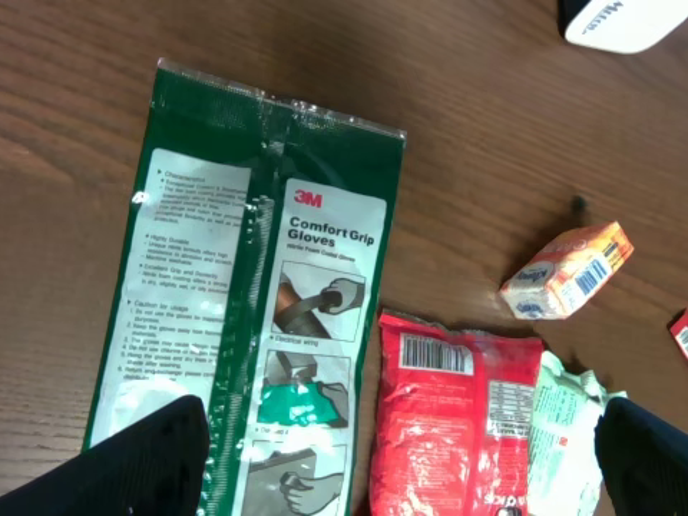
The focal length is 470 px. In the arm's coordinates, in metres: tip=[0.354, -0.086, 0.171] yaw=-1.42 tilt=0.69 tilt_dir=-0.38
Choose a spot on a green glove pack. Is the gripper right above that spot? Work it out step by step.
Green glove pack: pixel (267, 184)
Where the gripper would land: (274, 358)
Error right in the image ≈ -0.008 m
Error up in the image ≈ 0.094 m
Image right, in the arm's axes = (cos(yaw), sin(yaw)) = (cos(-1.42), sin(-1.42)) = (0.150, -0.989)
Image up, in the arm's axes = (-sin(yaw), cos(yaw)) = (0.989, 0.150)
Move = error right × image right + error up × image up = -0.008 × (0.150, -0.989) + 0.094 × (0.989, 0.150) = (0.092, 0.022) m
New position = tip + move = (0.354, -0.086) + (0.092, 0.022) = (0.446, -0.064) m
Distance to move = √(0.092² + 0.022²) = 0.095 m
Lined up (within 0.02 m)? 0.095 ≥ 0.02, so no
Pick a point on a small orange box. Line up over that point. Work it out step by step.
Small orange box: pixel (575, 264)
Where the gripper would land: (274, 358)
Error right in the image ≈ 0.168 m
Error up in the image ≈ 0.054 m
Image right, in the arm's axes = (cos(yaw), sin(yaw)) = (cos(-1.42), sin(-1.42)) = (0.150, -0.989)
Image up, in the arm's axes = (-sin(yaw), cos(yaw)) = (0.989, 0.150)
Move = error right × image right + error up × image up = 0.168 × (0.150, -0.989) + 0.054 × (0.989, 0.150) = (0.079, -0.158) m
New position = tip + move = (0.354, -0.086) + (0.079, -0.158) = (0.433, -0.244) m
Distance to move = √(0.079² + (-0.158)²) = 0.177 m
Lined up to begin with (within 0.02 m)? 0.177 ≥ 0.02, so no
